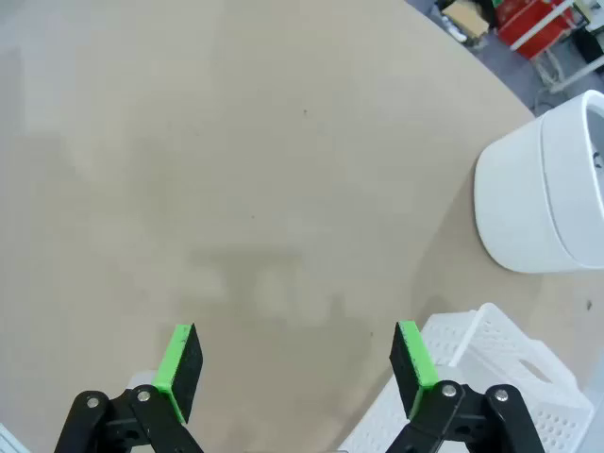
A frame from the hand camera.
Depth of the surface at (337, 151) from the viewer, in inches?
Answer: Close to 10.6 in.
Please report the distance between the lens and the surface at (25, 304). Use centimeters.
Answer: Roughly 20.6 cm from the viewpoint.
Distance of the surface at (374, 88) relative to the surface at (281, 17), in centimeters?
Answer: 11.2 cm or so.
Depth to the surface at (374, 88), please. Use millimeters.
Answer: Depth: 286 mm.
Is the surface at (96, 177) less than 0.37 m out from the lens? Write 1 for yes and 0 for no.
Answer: 1
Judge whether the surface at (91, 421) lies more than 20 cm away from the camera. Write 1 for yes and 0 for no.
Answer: 0
